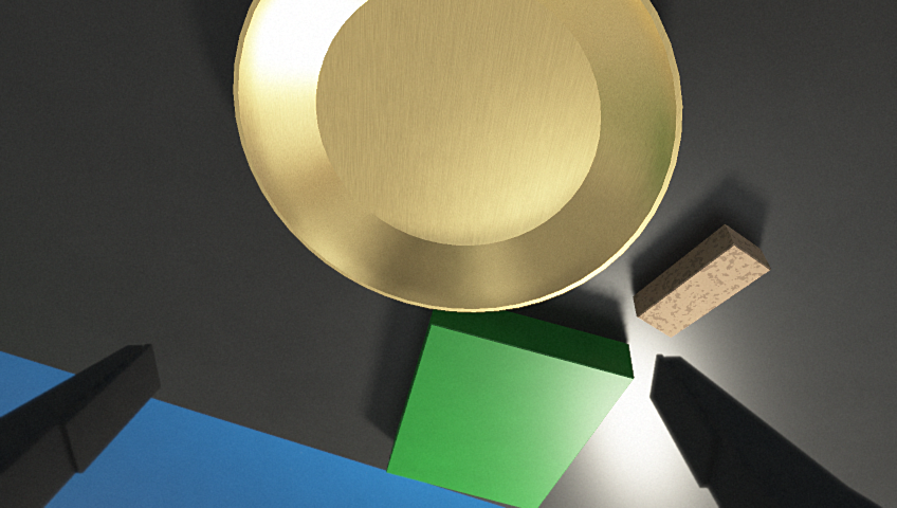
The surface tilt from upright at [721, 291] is 90°.
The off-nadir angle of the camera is 39°.
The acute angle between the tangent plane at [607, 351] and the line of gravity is 0°.
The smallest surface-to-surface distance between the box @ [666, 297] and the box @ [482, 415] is 39 millimetres.
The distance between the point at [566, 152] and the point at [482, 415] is 240 millimetres.
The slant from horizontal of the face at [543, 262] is 37°.
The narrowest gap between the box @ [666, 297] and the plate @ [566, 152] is 53 millimetres.
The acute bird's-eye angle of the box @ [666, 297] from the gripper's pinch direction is 59°.
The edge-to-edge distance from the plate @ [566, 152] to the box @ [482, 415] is 11 millimetres.
